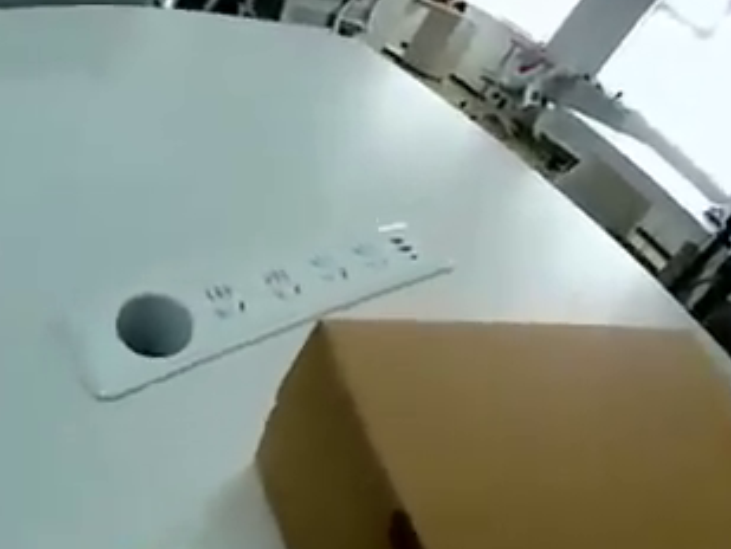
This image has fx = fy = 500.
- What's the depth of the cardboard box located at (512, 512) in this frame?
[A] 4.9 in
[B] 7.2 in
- A
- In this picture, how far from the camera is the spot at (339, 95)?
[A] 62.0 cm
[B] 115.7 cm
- A
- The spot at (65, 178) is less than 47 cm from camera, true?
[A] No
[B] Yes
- B
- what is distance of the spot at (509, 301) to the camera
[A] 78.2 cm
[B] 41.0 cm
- B
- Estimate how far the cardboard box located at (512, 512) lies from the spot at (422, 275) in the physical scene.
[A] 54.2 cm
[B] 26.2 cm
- B
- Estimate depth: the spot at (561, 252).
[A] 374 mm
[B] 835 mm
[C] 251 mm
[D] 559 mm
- D
